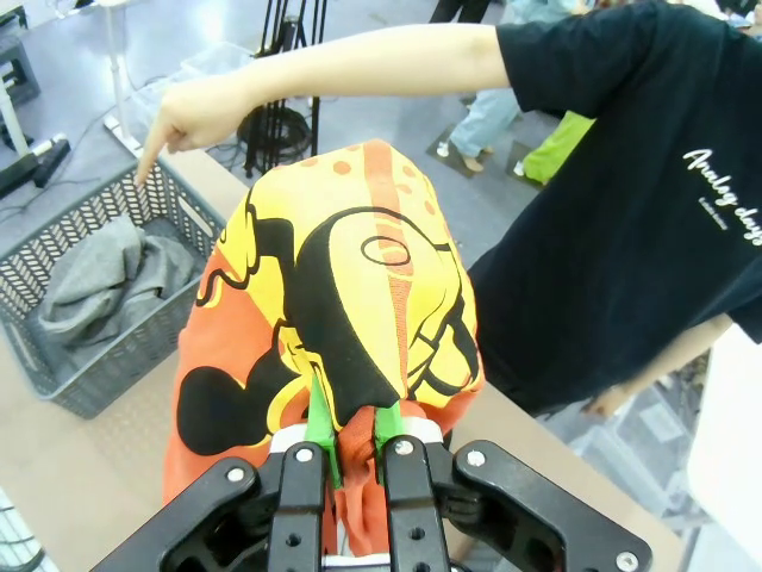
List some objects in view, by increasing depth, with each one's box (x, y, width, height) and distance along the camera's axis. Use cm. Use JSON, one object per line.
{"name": "gray plastic basket", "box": [0, 163, 225, 255], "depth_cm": 39.8}
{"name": "gray cloth", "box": [38, 216, 156, 151], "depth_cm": 46.0}
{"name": "clear plastic bin", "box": [610, 386, 82, 105], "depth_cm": 160.1}
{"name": "black tripod", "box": [238, 0, 89, 178], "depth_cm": 197.3}
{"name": "clear plastic bin", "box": [181, 42, 71, 34], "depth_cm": 212.7}

